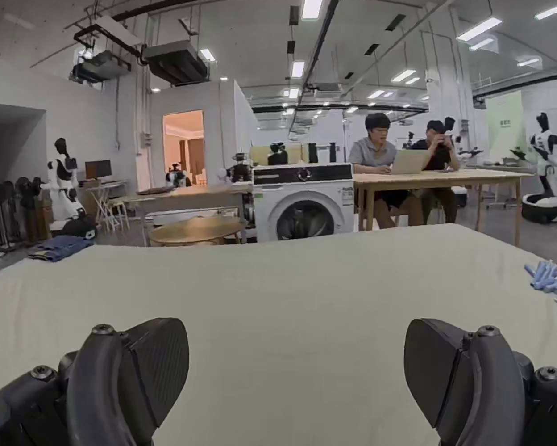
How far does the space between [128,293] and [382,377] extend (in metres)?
0.614

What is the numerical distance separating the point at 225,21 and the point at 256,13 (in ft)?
3.063

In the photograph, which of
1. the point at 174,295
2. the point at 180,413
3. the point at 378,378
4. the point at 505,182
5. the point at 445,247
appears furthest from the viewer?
the point at 505,182

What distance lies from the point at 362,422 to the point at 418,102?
31.302 ft

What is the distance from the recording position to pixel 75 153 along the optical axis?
403.8 cm

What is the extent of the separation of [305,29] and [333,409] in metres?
8.661

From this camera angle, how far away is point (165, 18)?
189.26 inches

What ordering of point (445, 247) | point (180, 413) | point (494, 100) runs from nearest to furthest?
point (180, 413) < point (445, 247) < point (494, 100)

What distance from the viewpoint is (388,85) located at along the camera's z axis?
23.846 feet

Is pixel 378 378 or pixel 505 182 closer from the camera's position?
pixel 378 378

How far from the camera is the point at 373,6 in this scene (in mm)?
4798

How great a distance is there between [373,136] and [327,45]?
7.718 metres

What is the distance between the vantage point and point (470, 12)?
12.441ft

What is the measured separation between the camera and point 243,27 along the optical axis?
5.949 meters

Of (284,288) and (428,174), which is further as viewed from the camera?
(428,174)

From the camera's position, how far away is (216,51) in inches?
278.43

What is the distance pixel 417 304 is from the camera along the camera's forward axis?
46.5 cm

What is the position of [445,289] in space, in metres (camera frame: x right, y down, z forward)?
(0.382, 0.162, 0.493)

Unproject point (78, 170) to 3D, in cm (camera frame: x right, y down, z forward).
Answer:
(-417.3, -99.3, 416.1)

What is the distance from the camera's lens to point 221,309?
20.76 inches

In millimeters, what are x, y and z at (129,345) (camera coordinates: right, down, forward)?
(-60, 49, 84)

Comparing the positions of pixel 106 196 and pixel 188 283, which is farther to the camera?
pixel 106 196

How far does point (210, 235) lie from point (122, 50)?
19.027 ft
